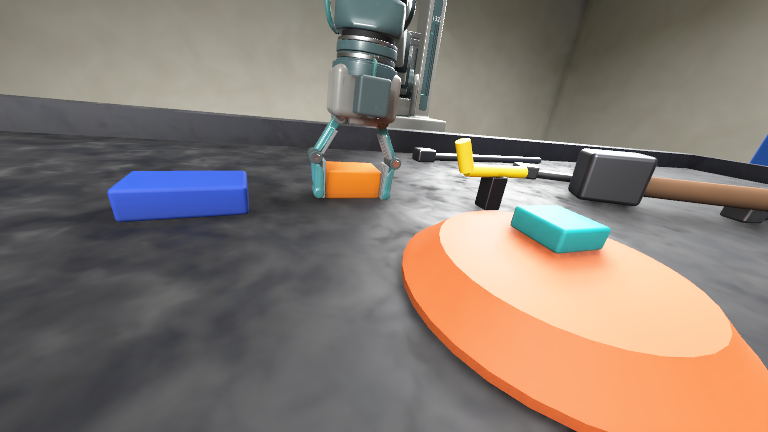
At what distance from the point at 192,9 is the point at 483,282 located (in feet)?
10.95

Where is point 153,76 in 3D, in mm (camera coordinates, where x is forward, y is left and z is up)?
(2448, 2085, 1262)

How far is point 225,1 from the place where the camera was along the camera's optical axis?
239.5 centimetres

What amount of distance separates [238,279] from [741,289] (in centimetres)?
41.5

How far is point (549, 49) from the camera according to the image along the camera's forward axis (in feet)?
11.60

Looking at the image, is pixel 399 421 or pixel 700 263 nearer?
pixel 399 421

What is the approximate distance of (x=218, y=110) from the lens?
2.70 m

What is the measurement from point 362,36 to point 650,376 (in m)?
0.31

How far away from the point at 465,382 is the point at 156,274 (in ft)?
0.64

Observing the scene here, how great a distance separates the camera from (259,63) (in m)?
2.65

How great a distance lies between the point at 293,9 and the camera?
2.56 m

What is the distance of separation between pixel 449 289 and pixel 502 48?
4.07 meters

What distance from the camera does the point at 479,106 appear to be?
3.56 meters

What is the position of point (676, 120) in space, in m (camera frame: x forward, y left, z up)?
(2.679, -2.895, 0.945)

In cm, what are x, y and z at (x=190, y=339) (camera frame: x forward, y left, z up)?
(13.3, 9.5, -6.1)

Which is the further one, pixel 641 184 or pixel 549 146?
pixel 549 146

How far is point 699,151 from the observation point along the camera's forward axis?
99.77 inches

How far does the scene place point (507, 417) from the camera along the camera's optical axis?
0.12 metres

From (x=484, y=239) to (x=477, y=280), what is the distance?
0.197ft

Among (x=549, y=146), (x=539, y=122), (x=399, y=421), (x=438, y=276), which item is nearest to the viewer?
(x=399, y=421)

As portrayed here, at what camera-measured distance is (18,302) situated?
0.14 meters

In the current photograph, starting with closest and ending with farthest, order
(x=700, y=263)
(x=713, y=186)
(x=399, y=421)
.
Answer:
(x=399, y=421), (x=700, y=263), (x=713, y=186)
